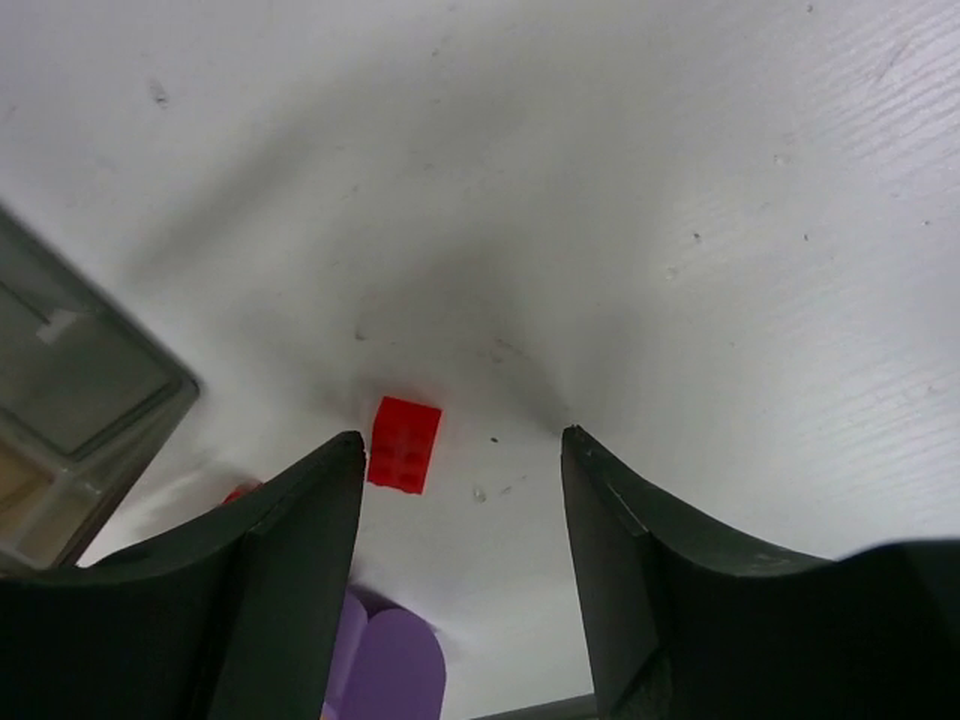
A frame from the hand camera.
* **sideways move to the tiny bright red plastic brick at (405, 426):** left 1.5 centimetres
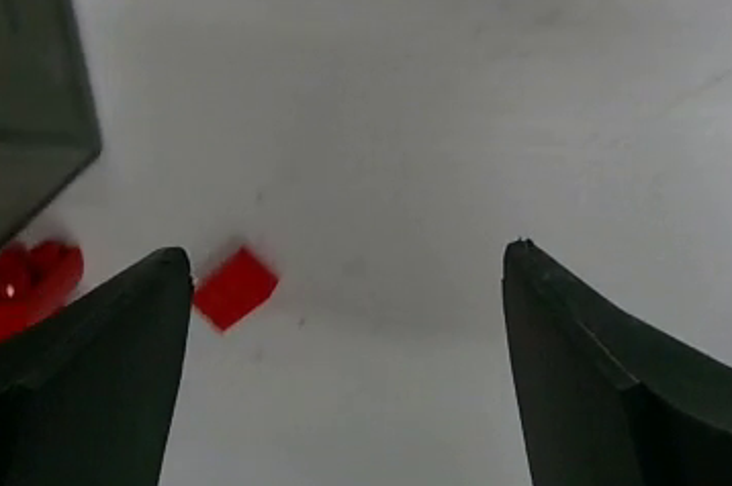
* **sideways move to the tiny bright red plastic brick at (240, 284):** left 3.6 centimetres
